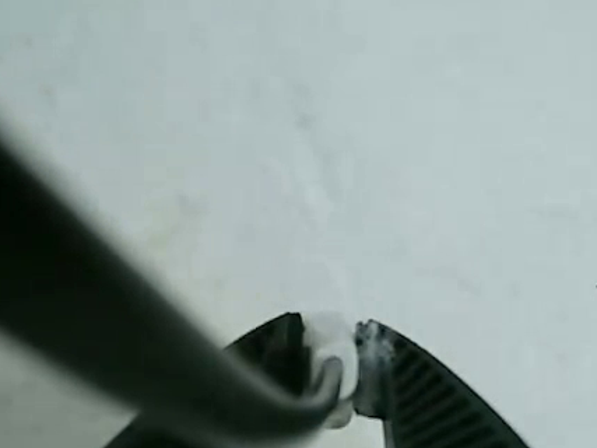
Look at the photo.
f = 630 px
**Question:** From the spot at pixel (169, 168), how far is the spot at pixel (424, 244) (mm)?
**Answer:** 95

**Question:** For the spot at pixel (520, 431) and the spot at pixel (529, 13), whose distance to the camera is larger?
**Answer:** spot at pixel (529, 13)

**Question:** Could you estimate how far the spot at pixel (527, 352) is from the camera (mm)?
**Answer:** 214

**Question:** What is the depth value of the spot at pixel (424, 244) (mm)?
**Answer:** 225

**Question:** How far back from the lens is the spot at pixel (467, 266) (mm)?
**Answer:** 223

